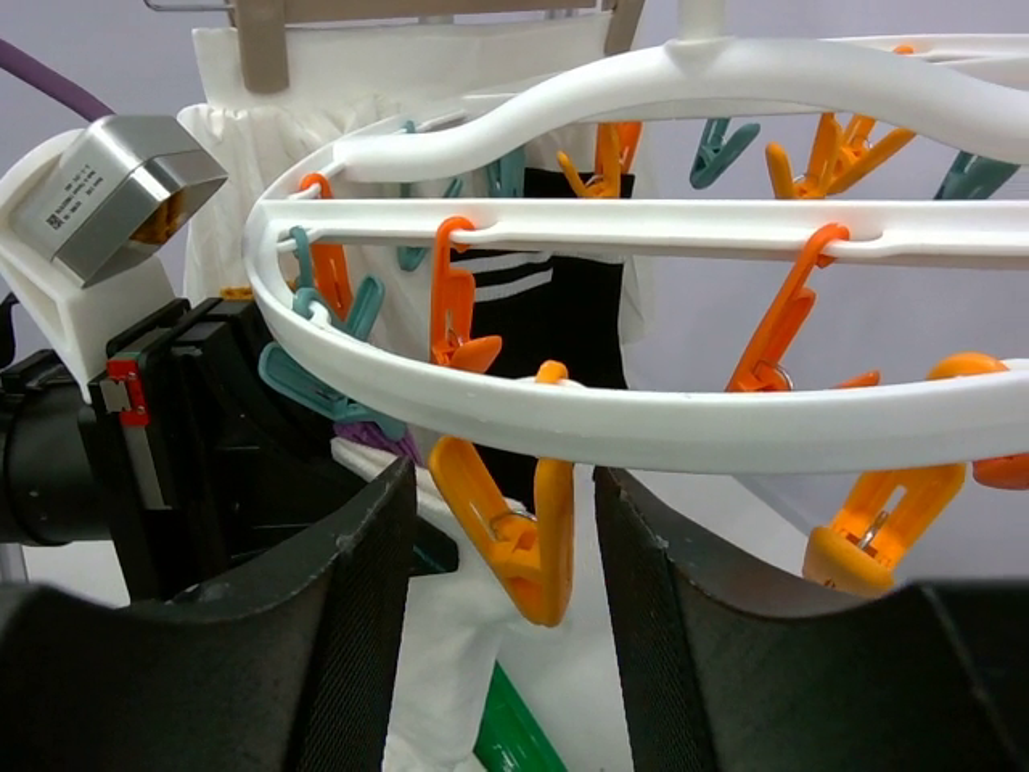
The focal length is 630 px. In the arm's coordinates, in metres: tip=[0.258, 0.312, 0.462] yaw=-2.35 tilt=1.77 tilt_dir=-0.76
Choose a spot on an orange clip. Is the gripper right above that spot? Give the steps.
Orange clip: pixel (531, 550)
Going straight down, the gripper lands at: (501, 495)
Error right in the image ≈ 0.008 m
Error up in the image ≈ -0.012 m
Image right, in the arm's axes = (cos(yaw), sin(yaw)) = (cos(-2.35), sin(-2.35)) = (-0.703, -0.711)
Image up, in the arm's axes = (-sin(yaw), cos(yaw)) = (0.711, -0.703)
Move = error right × image right + error up × image up = 0.008 × (-0.703, -0.711) + (-0.012) × (0.711, -0.703) = (-0.014, 0.003) m
New position = tip + move = (0.258, 0.312) + (-0.014, 0.003) = (0.244, 0.315) m
Distance to move = √((-0.014)² + 0.003²) = 0.014 m
Lined up (within 0.02 m)? 0.014 < 0.02, so yes
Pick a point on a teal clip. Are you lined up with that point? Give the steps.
Teal clip: pixel (973, 177)
Going straight down, the gripper lands at: (501, 495)
Error right in the image ≈ 0.191 m
Error up in the image ≈ 0.151 m
Image right, in the arm's axes = (cos(yaw), sin(yaw)) = (cos(-2.35), sin(-2.35)) = (-0.703, -0.711)
Image up, in the arm's axes = (-sin(yaw), cos(yaw)) = (0.711, -0.703)
Move = error right × image right + error up × image up = 0.191 × (-0.703, -0.711) + 0.151 × (0.711, -0.703) = (-0.027, -0.242) m
New position = tip + move = (0.258, 0.312) + (-0.027, -0.242) = (0.231, 0.070) m
Distance to move = √((-0.027)² + (-0.242)²) = 0.244 m
Lined up (within 0.02 m)? 0.244 ≥ 0.02, so no
